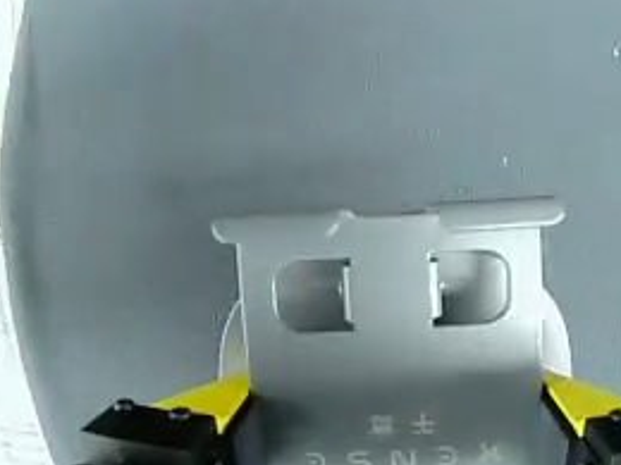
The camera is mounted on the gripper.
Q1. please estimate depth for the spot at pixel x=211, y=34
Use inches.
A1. Around 7.3 in

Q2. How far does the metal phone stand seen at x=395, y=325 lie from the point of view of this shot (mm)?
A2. Around 92 mm

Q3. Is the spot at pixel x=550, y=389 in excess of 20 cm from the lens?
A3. No

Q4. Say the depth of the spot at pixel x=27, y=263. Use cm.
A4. Around 20.3 cm

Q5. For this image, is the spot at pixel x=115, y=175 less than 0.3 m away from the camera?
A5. Yes

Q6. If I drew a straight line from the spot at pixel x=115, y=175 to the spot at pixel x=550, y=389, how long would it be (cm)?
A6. Around 17.3 cm

